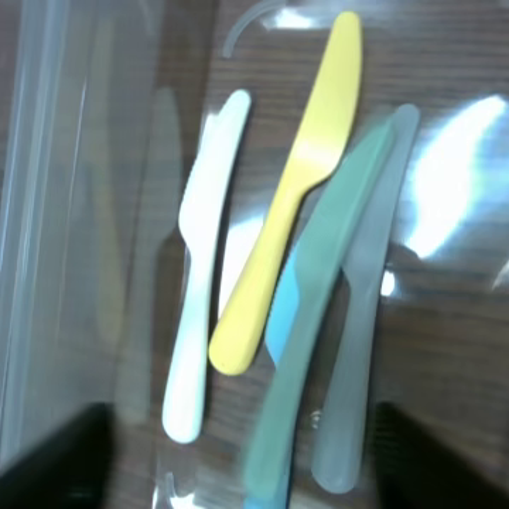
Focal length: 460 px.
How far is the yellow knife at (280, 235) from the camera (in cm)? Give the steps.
Real size ≈ 17.0 cm
Edges: (226, 374), (361, 29)
Size in the image = √((361 − 226)² + (374 − 29)²) = 370 px
Distance from the camera = focal length × real size ÷ size in the image = 460 × 17.0 ÷ 370 = 21.1 cm
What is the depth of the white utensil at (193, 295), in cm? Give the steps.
Real size ≈ 16.5 cm
Edges: (172, 437), (222, 108)
Size in the image = √((222 − 172)² + (437 − 108)²) = 333 px
Distance from the camera = focal length × real size ÷ size in the image = 460 × 16.5 ÷ 333 = 22.8 cm
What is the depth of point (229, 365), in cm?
22.2
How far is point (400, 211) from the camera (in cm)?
20.2
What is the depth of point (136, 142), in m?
0.24
